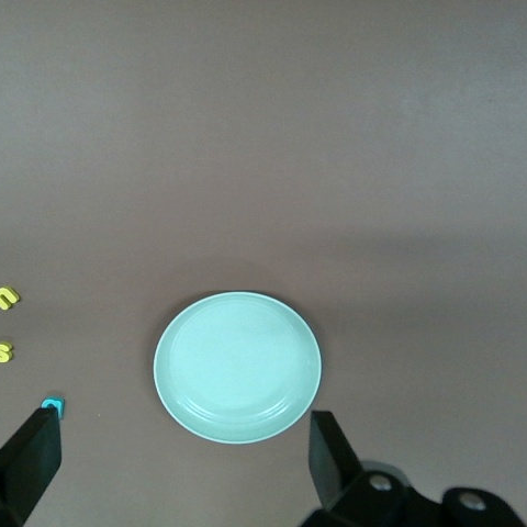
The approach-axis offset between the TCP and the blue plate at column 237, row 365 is 349 mm.
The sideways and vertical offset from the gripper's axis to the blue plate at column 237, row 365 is 40 mm to the right and 104 mm down.
